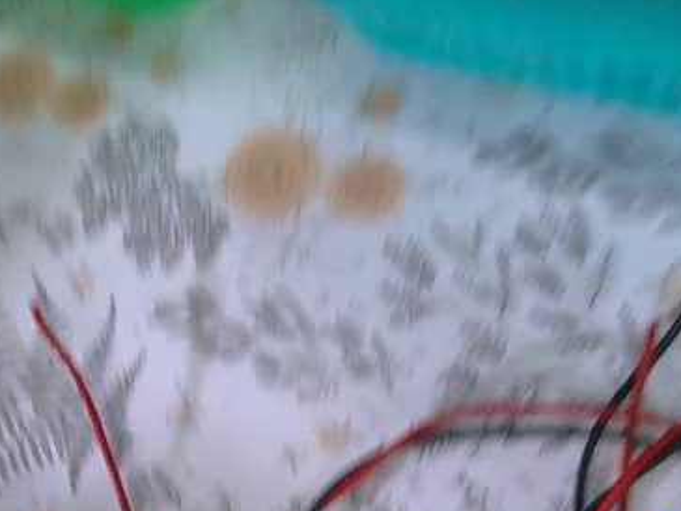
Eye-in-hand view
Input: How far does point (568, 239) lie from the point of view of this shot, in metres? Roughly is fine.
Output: 0.26
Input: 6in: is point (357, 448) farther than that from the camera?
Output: Yes
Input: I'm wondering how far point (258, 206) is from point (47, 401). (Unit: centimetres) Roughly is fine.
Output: 12
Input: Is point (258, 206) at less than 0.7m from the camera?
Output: Yes
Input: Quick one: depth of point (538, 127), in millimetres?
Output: 280
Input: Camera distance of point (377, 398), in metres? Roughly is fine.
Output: 0.26
